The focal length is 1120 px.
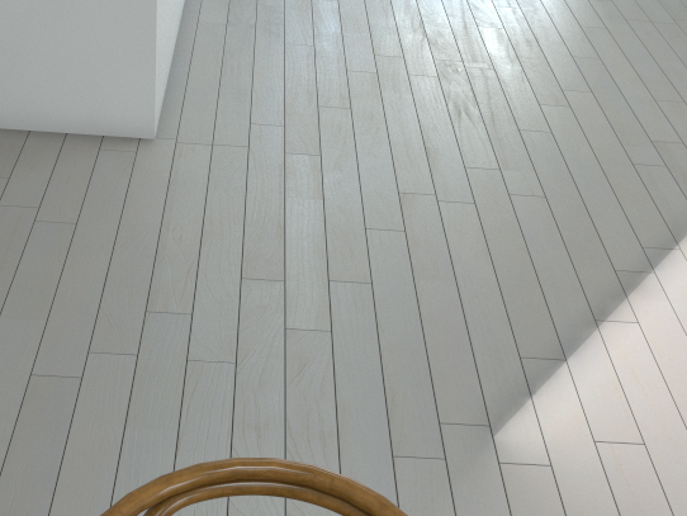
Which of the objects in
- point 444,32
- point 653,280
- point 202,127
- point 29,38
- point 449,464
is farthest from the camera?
point 444,32

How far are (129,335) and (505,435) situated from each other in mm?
1034

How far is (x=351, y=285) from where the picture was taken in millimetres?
3360

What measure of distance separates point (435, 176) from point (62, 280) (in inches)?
56.2

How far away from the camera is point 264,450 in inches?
107

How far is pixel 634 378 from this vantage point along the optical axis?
3119 millimetres

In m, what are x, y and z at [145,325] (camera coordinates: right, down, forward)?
(-0.55, 0.19, 3.09)

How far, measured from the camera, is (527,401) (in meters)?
2.98

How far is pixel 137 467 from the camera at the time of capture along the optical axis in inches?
103

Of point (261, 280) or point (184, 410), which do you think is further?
point (261, 280)

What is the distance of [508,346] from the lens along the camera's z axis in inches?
125

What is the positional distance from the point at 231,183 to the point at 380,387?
1.14 m

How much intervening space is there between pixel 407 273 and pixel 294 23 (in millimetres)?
2076

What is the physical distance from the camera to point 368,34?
5114 millimetres

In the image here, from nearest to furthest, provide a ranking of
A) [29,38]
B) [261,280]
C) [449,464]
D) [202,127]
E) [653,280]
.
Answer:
1. [449,464]
2. [261,280]
3. [653,280]
4. [29,38]
5. [202,127]

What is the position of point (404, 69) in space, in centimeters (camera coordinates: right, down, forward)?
(26, -81, 482)

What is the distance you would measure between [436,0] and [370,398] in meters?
3.17

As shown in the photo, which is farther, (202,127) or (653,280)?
(202,127)

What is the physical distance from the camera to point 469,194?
392 cm

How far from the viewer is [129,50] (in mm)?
3845

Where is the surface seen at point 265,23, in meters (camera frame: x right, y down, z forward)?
(-0.36, -1.07, 5.11)

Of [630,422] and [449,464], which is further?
[630,422]

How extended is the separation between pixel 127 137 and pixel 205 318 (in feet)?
3.73
